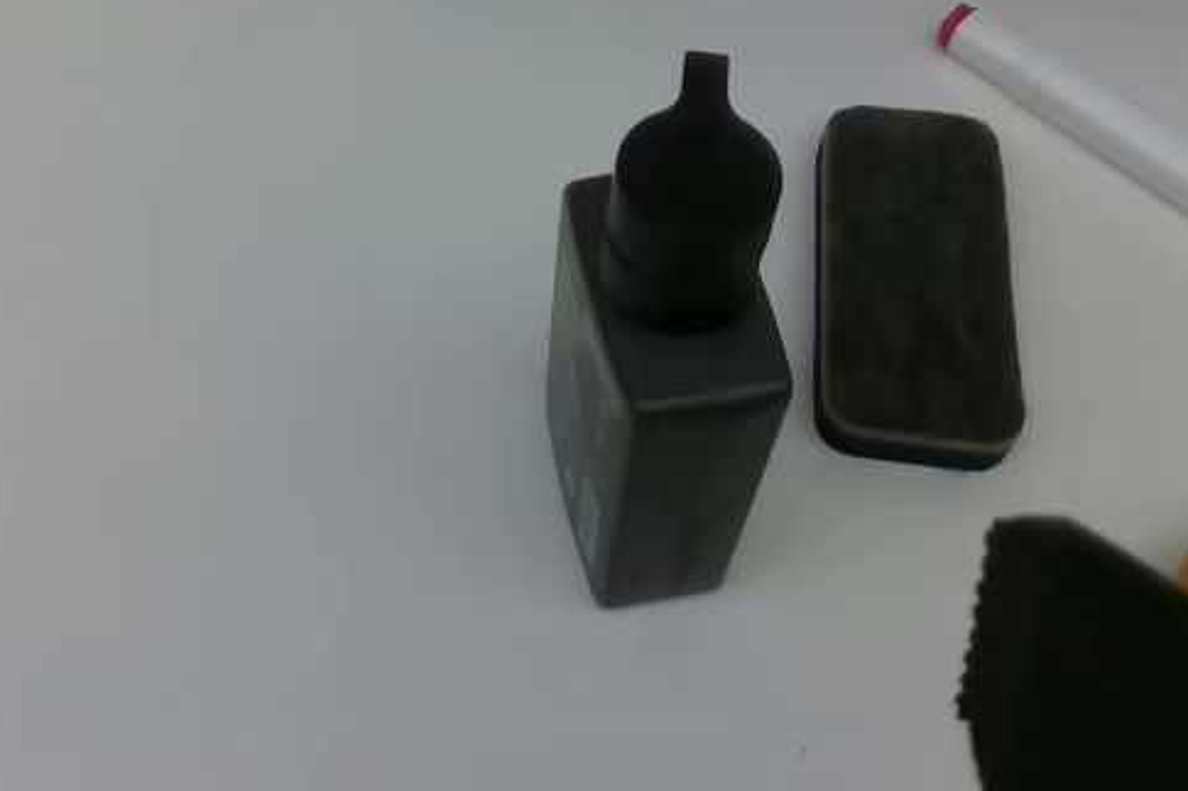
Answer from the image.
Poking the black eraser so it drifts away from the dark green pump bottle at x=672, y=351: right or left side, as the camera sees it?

left

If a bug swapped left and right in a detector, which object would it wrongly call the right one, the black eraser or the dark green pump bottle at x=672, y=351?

the dark green pump bottle

